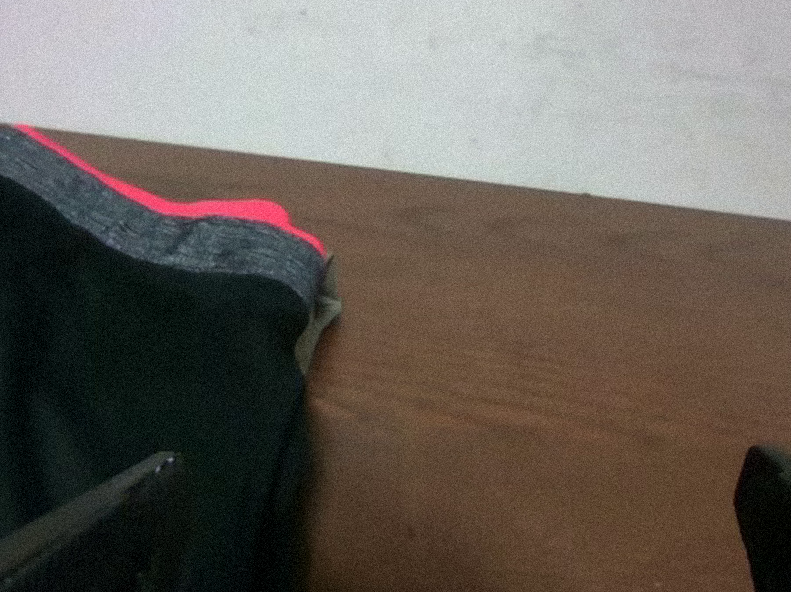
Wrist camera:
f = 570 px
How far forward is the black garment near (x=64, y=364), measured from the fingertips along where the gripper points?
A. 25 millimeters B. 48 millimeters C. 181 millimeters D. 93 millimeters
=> D
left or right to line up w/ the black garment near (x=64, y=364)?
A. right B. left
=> B
